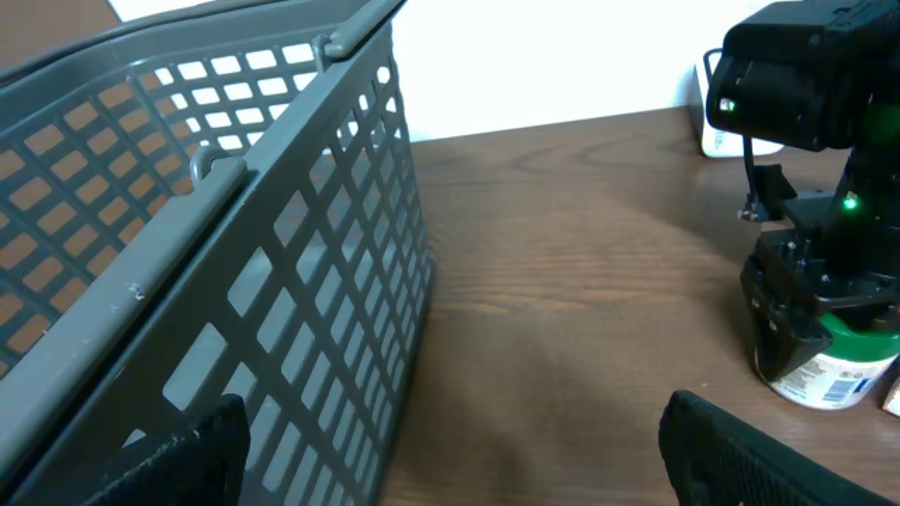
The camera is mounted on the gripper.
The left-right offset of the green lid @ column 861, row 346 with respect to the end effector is 23 cm right.
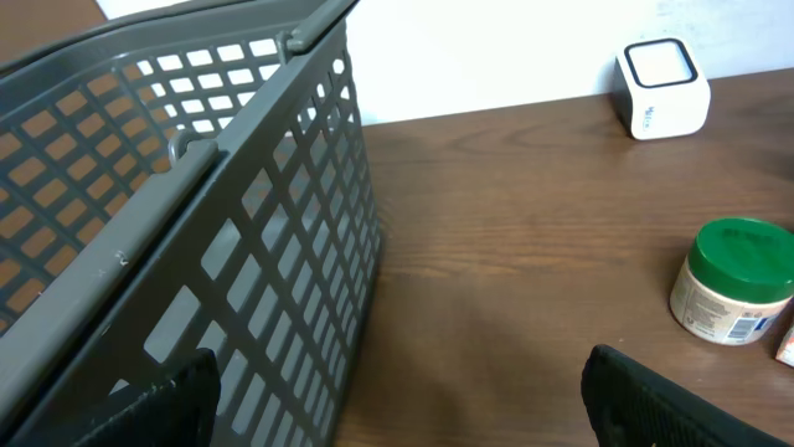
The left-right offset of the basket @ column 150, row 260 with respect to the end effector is 7 cm left.
